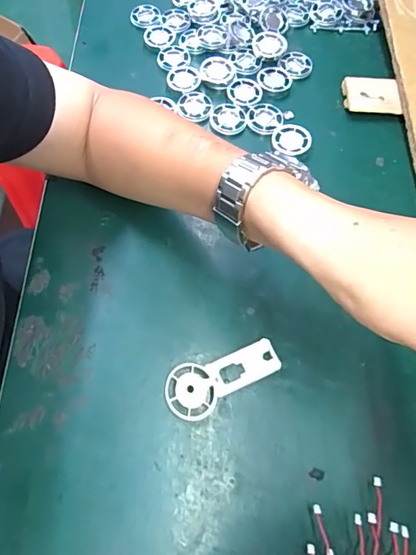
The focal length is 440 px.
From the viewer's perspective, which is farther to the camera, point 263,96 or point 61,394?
point 263,96

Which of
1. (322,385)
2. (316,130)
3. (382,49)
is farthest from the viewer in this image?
(382,49)

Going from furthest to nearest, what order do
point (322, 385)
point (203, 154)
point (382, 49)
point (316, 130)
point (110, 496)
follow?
point (382, 49)
point (316, 130)
point (322, 385)
point (110, 496)
point (203, 154)

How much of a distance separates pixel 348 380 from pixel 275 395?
2.42 inches

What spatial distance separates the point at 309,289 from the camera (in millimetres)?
419

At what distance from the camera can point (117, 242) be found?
420 millimetres

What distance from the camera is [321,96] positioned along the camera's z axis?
48.9 cm

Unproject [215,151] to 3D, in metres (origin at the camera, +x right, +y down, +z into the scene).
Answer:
(0.005, -0.087, 0.290)

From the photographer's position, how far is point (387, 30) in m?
0.506

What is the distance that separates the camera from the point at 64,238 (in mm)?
413

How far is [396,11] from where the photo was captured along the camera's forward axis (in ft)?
1.666

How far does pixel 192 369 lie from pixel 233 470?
0.241ft

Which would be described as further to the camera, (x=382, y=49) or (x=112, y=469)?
(x=382, y=49)

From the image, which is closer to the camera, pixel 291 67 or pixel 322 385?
pixel 322 385

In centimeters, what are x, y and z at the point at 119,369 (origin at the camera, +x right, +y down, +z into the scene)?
(-7.6, 7.1, 38.6)

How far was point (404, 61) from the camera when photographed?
1.588 feet

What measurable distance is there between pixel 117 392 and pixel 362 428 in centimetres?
19.1

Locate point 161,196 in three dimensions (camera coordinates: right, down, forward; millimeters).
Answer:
(-38, -66, 345)

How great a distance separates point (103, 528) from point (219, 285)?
0.650 feet

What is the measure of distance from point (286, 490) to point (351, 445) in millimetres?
61

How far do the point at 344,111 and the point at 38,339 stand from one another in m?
0.395

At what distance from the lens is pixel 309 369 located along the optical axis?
0.405 m

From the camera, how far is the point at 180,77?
0.477 m
